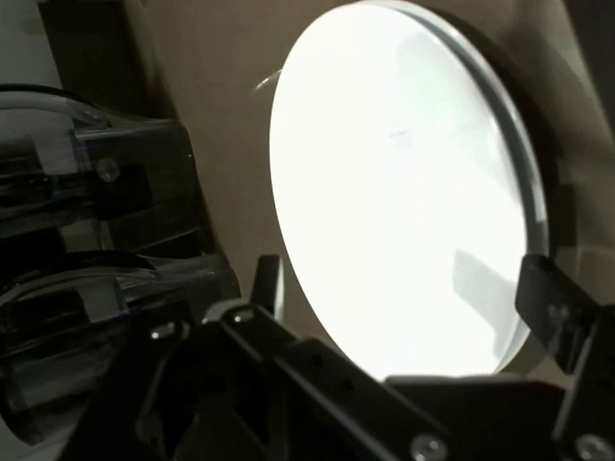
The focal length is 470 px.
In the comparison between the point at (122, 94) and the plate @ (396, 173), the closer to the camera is the plate @ (396, 173).
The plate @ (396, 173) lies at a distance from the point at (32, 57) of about 674 mm.
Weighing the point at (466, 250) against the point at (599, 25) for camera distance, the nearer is the point at (599, 25).
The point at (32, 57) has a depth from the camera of 687 mm.
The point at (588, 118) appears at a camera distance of 158 mm.
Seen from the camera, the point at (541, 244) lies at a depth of 168 mm.
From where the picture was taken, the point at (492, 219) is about 177 mm away.
